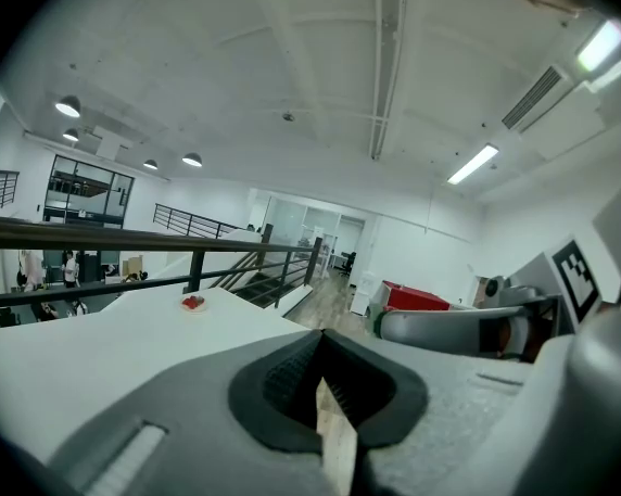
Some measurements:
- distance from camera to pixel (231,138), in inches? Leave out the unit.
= 166.0
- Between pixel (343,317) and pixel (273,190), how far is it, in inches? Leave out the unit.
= 137.4
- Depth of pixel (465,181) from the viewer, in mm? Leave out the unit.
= 2609
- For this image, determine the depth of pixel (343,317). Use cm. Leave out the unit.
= 280.2
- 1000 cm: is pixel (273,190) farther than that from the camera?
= No.
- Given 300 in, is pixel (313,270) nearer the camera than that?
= Yes.
